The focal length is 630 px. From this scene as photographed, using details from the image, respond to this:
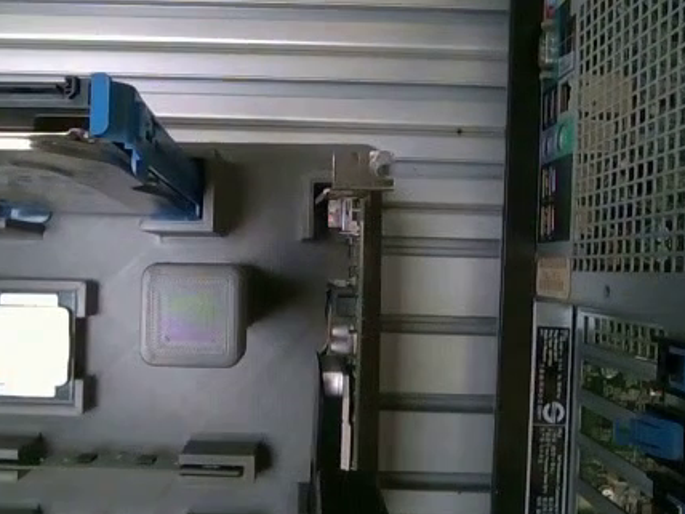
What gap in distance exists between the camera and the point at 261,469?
313mm

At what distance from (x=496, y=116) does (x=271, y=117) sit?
0.382 feet

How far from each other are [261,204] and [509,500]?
0.615 ft

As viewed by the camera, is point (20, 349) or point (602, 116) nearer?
point (602, 116)

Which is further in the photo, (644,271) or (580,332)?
(580,332)

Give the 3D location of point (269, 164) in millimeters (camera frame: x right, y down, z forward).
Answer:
(-37, -47, 317)

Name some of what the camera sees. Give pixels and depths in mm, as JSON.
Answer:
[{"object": "gpu", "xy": [346, 337], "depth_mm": 247}, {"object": "square processor", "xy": [29, 346], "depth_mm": 293}]

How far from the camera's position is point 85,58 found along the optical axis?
0.319m

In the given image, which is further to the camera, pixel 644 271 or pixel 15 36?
pixel 15 36

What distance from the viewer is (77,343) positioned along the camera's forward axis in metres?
0.308

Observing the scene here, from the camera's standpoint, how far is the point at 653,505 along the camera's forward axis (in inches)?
7.69

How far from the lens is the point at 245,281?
0.179 metres

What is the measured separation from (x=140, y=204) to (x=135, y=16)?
11.8cm

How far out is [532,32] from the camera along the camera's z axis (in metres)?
0.310

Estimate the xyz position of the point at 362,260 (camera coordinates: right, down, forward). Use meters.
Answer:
(0.007, 0.001, 0.239)

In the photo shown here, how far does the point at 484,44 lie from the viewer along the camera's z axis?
330mm

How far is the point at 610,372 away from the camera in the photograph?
30.6 centimetres

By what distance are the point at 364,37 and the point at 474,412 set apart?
0.658 ft
